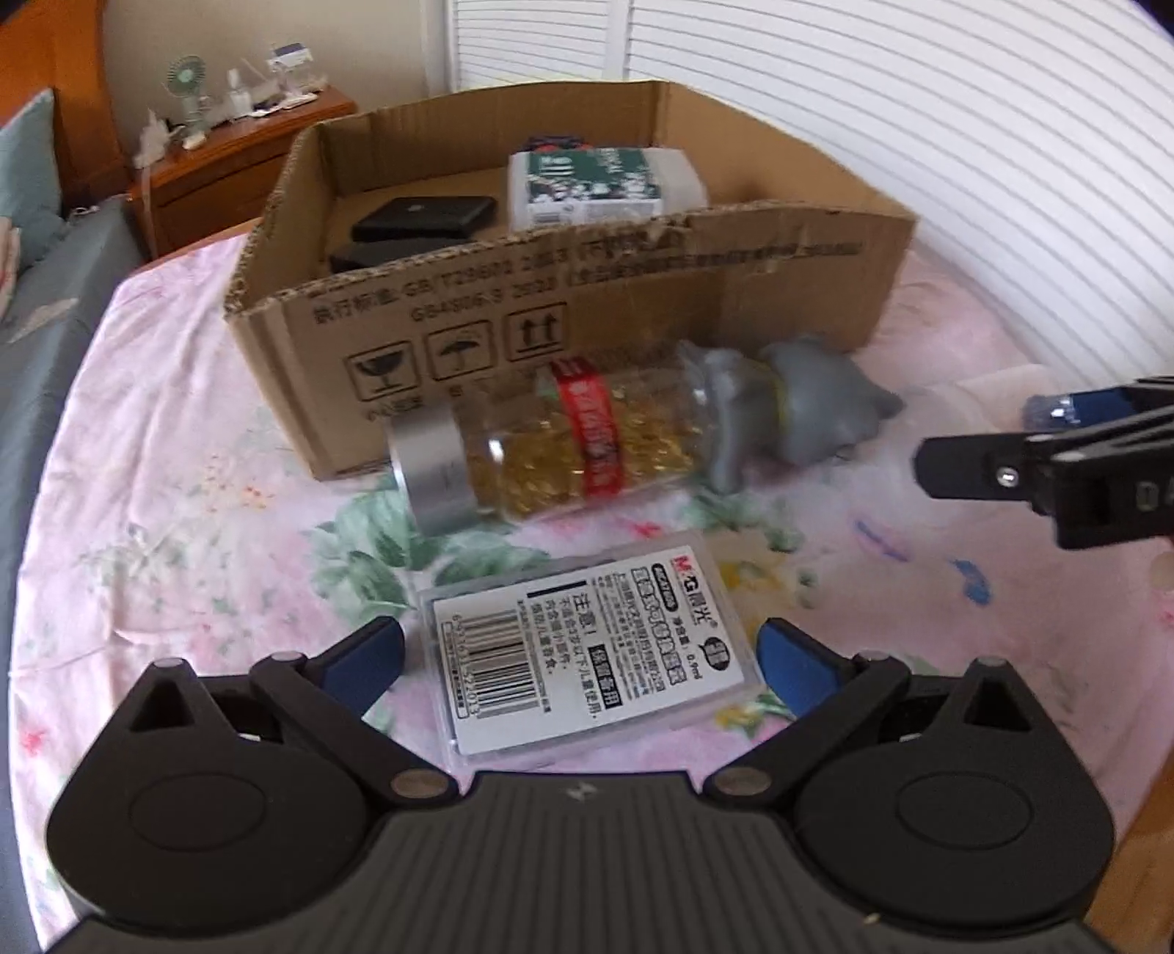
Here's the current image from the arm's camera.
Using only one horizontal arrow key, which one, left or right, walks a crosshair from the grey elephant toy onto the silver cap seen at 436,470? Format: JSON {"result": "left"}
With x increasing rightward, is the step dx from the grey elephant toy to the image centre positive? Format: JSON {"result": "no"}
